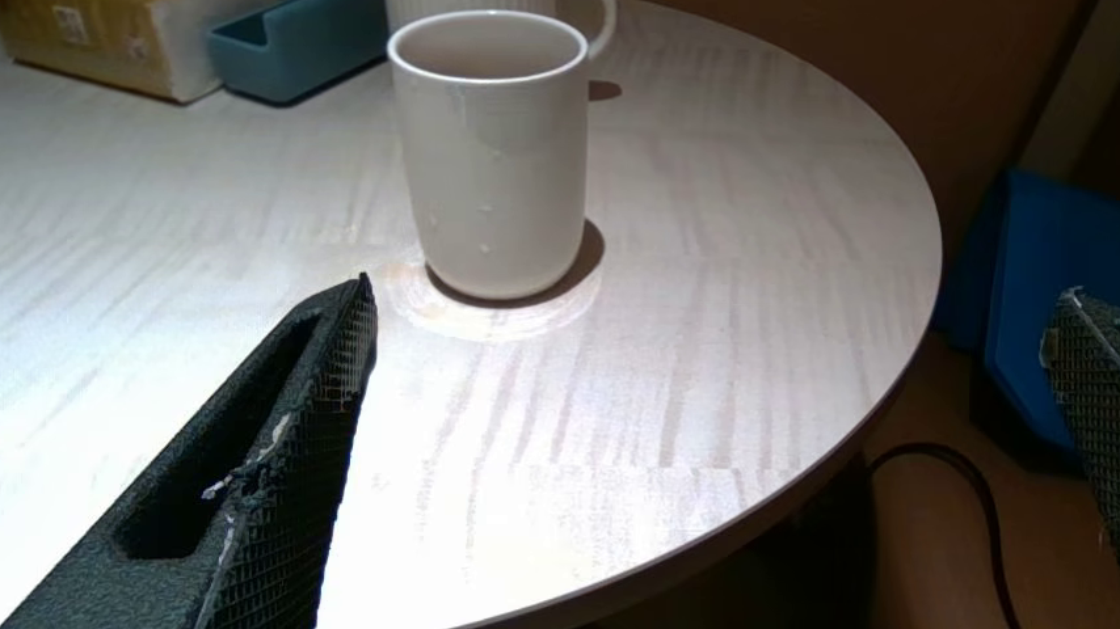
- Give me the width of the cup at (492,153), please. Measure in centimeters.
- 6.9cm
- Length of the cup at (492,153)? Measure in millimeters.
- 114mm
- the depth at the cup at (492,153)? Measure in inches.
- 11.7in
